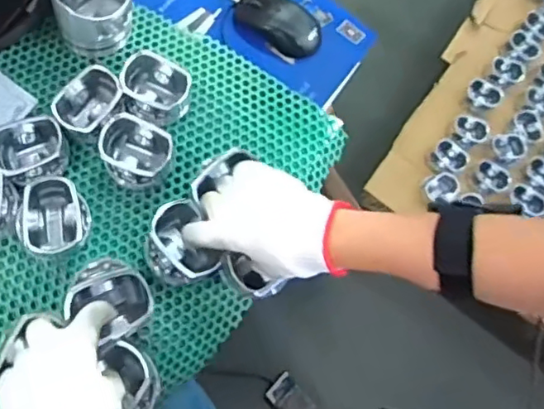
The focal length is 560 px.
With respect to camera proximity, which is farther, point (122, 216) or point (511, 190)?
point (511, 190)

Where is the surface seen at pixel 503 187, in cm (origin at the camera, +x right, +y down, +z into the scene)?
(48.3, -4.8, 131.7)

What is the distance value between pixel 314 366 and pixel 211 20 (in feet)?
3.12

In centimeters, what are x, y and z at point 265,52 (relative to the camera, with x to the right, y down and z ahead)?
(-0.9, -18.8, 68.2)

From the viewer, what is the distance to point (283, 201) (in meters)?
0.52

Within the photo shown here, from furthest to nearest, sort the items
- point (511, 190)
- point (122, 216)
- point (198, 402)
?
1. point (511, 190)
2. point (198, 402)
3. point (122, 216)

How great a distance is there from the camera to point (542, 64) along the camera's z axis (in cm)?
139.6

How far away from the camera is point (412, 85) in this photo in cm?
137.8

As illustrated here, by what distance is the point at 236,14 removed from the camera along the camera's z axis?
682mm

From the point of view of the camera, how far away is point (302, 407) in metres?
1.30

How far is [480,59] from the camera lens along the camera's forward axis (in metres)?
1.37

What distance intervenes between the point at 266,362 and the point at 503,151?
0.71m

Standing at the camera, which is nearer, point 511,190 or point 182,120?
point 182,120

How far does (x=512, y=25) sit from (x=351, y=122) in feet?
1.50

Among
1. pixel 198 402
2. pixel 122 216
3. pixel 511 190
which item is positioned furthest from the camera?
pixel 511 190

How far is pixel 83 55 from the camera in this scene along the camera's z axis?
62.1 centimetres

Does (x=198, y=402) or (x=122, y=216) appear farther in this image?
(x=198, y=402)

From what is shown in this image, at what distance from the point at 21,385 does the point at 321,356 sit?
1014 millimetres

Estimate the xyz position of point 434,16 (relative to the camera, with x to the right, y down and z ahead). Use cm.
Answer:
(41.3, -49.5, 149.7)

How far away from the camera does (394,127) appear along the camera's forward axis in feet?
4.41

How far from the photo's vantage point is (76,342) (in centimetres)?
46.6

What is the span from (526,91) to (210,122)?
98.6 cm

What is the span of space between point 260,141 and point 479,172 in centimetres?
81.0
